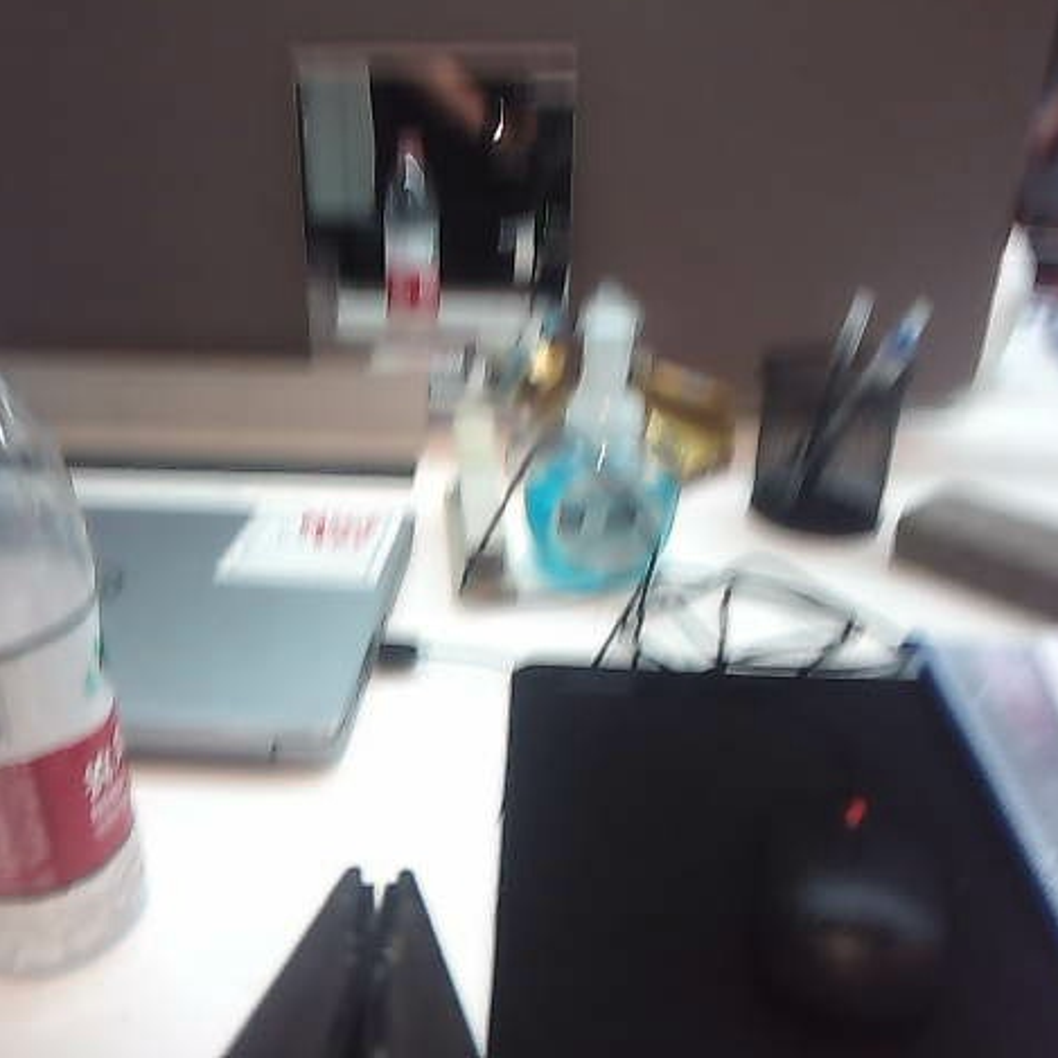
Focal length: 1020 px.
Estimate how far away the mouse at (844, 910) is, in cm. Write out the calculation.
Physical size: about 6.0 cm
Edges: (756, 910), (946, 910)
Size in the image = 946 - 756 = 190 px
Depth = focal length * physical size / size in the image = 1020 * 6.0 / 190 = 32.2 cm
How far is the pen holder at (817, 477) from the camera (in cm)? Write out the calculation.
Physical size: about 7.8 cm
Edges: (761, 429), (889, 456)
Size in the image = sqrt((889 - 761)^2 + (456 - 429)^2) = 131 px
Depth = focal length * physical size / size in the image = 1020 * 7.8 / 131 = 60.7 cm
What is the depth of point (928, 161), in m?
0.717
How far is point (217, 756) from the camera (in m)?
0.447
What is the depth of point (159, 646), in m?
0.496
